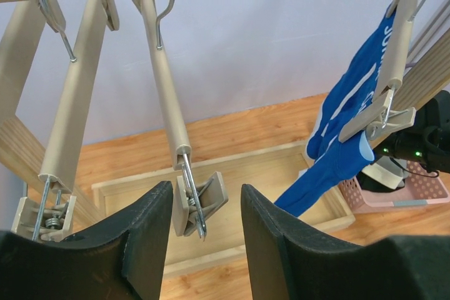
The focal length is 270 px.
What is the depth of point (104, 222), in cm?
8.9
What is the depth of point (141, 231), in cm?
9.0
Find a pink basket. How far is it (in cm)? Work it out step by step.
Pixel: (424, 192)
Opposite edges: (344, 196), (447, 189)
Size in the image = √((447 − 344)² + (196 − 189)²) = 103 px
Physical size ≈ 22.5 cm
Depth = focal length × physical size ÷ size in the image = 270 × 22.5 ÷ 103 = 59.0 cm
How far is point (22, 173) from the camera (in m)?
0.269
